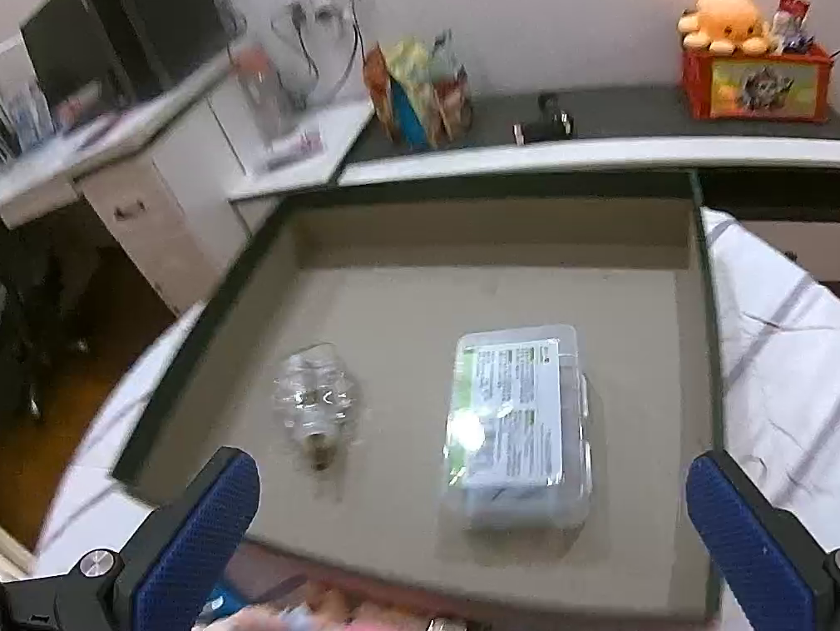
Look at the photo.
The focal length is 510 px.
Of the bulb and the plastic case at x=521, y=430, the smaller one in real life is the bulb.
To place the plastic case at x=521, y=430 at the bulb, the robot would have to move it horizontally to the left in the image.
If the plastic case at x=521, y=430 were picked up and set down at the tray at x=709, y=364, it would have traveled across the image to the right.
